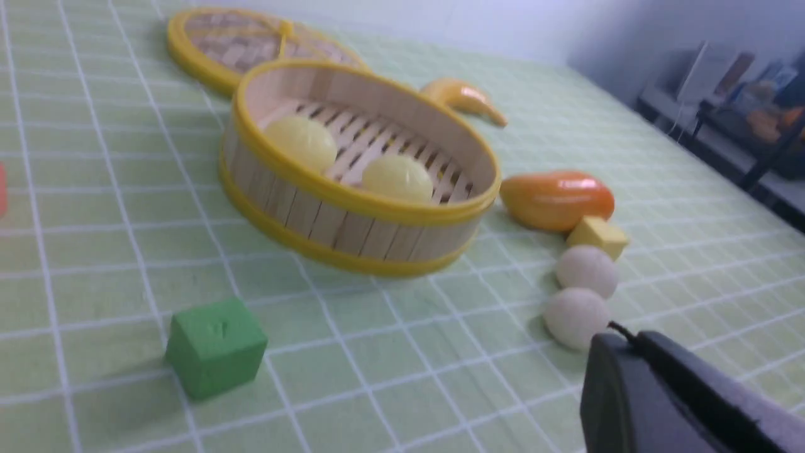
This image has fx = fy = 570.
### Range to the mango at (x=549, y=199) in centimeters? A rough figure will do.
approx. 52 cm

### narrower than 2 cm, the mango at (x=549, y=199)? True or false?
false

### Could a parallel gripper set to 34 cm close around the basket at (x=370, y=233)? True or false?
true

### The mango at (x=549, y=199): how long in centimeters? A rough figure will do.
approx. 11 cm

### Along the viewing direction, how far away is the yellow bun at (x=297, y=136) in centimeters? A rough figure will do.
approx. 41 cm

